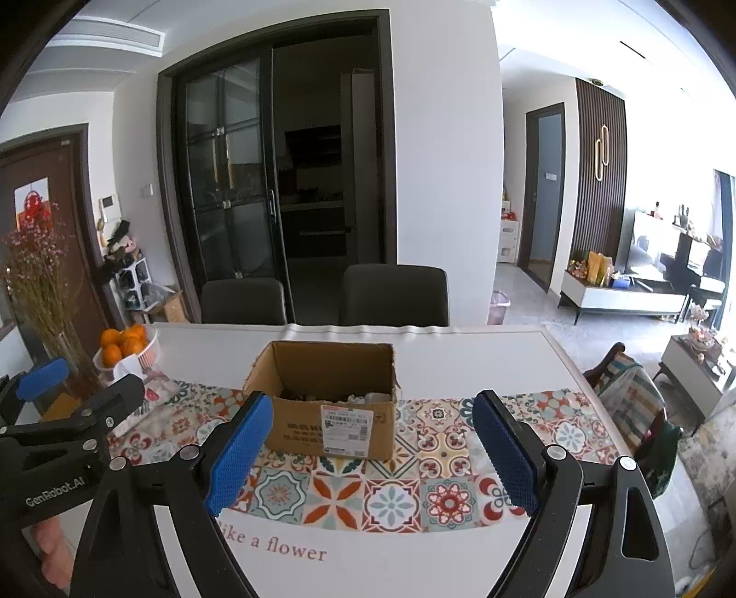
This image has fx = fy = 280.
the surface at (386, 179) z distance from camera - 1.4 m.
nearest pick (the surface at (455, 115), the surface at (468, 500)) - The surface at (468, 500).
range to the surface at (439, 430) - 0.5 m.
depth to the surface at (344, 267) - 3.4 m.
